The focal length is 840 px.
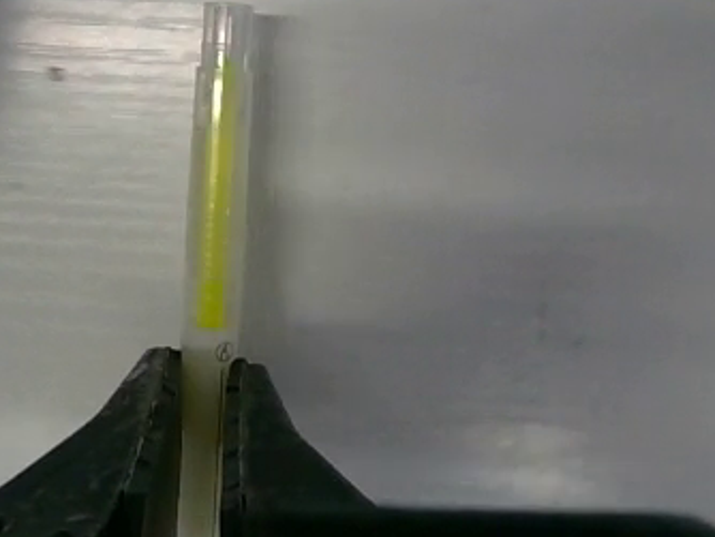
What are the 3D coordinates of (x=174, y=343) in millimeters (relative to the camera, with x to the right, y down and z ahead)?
(-36, 15, 162)

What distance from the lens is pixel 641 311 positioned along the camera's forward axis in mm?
165

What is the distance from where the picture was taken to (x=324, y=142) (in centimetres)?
15.5

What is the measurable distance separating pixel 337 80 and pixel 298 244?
3.1 centimetres

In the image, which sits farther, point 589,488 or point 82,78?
point 589,488

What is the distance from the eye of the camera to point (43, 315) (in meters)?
0.160

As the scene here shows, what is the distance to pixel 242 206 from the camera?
0.504 ft

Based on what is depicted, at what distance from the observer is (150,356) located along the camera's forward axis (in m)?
0.143

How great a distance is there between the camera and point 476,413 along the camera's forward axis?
0.550ft

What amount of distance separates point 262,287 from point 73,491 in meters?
0.081

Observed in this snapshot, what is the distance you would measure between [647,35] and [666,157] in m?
0.022

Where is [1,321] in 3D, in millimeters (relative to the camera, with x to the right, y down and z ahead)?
(-71, 11, 160)

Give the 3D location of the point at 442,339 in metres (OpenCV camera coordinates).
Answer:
(0.016, 0.014, 0.164)

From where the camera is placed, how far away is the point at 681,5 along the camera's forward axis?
0.153 metres

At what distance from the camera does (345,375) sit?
0.165 metres

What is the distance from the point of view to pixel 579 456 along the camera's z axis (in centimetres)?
17.0

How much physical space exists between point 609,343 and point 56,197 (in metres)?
0.108

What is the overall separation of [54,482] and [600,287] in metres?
0.111

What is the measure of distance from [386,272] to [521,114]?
0.122 ft

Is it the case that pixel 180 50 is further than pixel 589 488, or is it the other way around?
pixel 589 488
